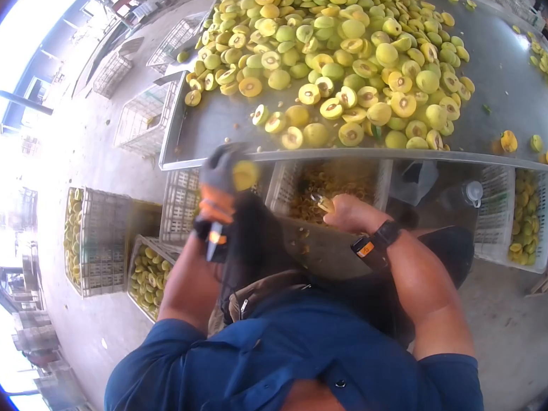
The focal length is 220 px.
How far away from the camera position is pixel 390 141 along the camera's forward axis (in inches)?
17.98

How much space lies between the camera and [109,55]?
289.5 cm

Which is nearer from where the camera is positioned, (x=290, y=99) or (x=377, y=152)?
(x=377, y=152)

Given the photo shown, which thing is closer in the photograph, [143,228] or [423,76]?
[423,76]

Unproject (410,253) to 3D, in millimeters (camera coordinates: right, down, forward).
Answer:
(237, 84, 318)

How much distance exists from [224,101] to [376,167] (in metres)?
0.681

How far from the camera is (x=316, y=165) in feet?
3.056

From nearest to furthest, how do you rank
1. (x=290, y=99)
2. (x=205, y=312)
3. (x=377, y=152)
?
(x=205, y=312)
(x=377, y=152)
(x=290, y=99)

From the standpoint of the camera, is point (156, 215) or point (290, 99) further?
point (156, 215)

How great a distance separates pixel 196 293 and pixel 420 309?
38.7 centimetres

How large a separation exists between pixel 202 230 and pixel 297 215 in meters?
0.573

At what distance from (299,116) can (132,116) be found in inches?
52.52

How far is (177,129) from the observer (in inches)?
25.88

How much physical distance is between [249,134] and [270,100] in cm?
13.2

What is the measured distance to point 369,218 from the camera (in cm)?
38.6

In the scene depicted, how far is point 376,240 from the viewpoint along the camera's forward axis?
360 mm

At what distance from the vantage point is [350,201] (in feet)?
1.419

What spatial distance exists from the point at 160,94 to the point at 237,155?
3.780 feet

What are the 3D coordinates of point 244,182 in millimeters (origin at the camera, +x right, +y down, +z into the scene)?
(-56, -43, 403)

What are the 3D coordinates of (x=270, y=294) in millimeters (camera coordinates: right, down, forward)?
(-8, 202, 465)

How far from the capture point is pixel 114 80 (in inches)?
67.52

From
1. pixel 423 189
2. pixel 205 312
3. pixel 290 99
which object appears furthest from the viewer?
pixel 423 189

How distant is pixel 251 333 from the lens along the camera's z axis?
9.14 inches
